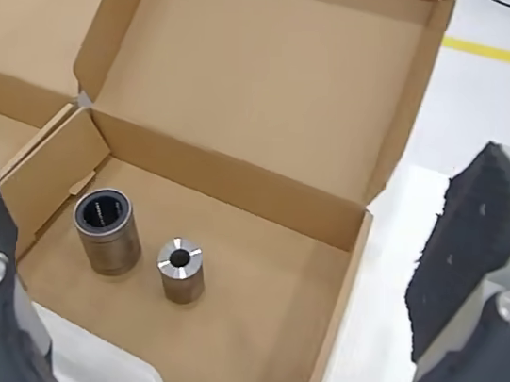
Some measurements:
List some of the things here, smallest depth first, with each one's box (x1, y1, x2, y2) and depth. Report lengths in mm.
- metal cylinder: [157, 238, 205, 304], 389 mm
- metal cylinder: [74, 189, 141, 275], 408 mm

